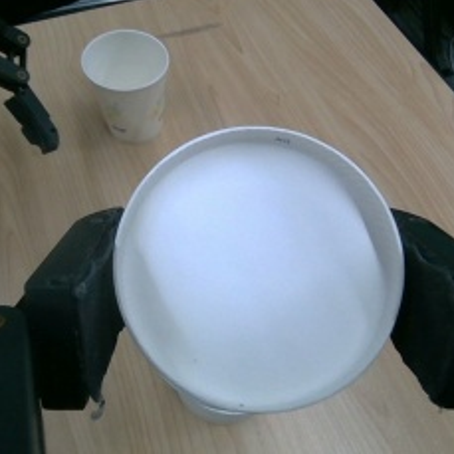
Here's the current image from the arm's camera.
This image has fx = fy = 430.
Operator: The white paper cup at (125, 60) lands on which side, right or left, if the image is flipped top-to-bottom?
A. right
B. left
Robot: B. left
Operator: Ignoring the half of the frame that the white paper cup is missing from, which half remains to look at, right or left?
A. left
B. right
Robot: A. left
